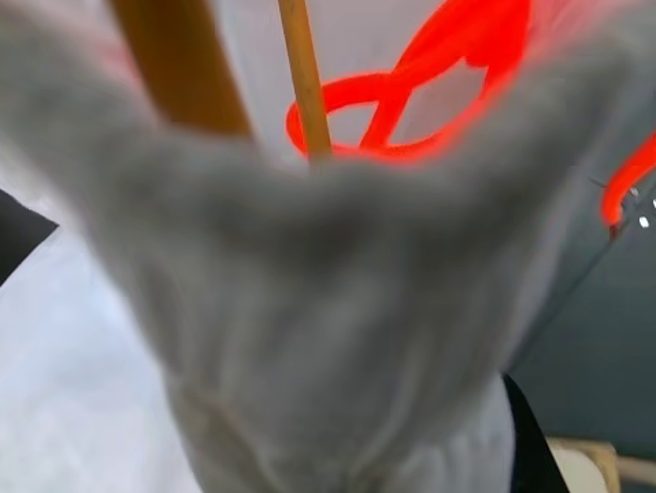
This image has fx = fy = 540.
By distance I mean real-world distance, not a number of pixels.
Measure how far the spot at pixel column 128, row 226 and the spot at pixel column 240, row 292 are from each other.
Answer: 1.9 cm
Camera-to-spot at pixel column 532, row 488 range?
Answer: 6.3 cm
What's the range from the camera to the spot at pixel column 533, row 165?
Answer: 8.8 cm
